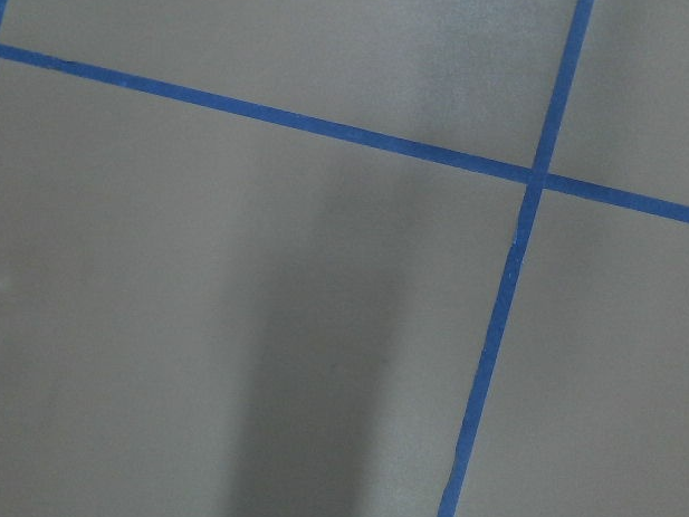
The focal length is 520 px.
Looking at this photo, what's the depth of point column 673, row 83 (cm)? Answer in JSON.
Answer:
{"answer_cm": 32.1}
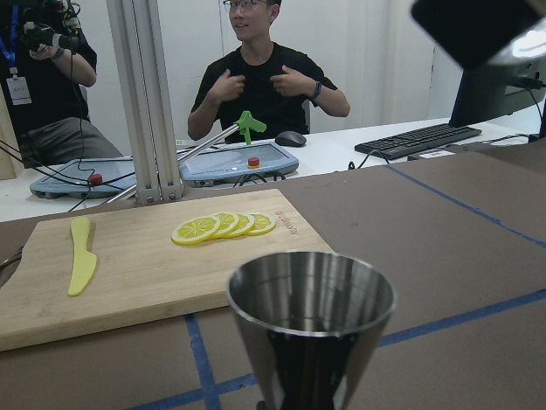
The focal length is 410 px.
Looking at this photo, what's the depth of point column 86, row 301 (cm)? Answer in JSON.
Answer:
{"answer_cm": 36.3}
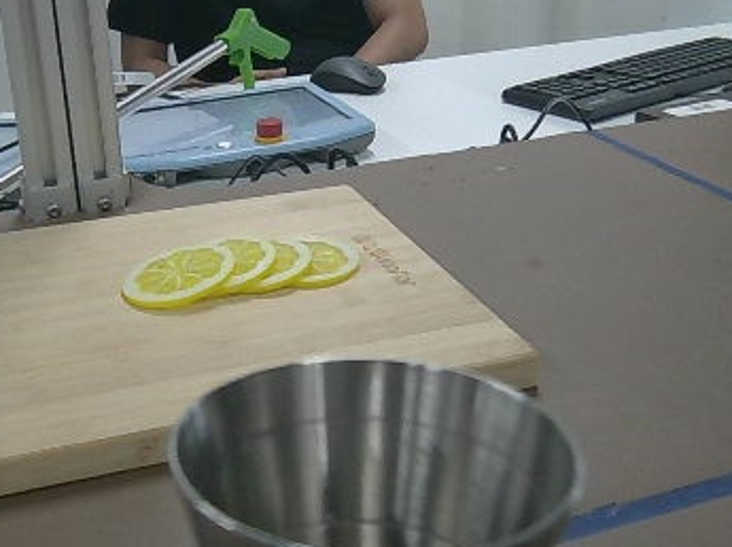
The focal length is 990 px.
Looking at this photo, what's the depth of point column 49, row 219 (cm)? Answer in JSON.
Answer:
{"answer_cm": 61.0}
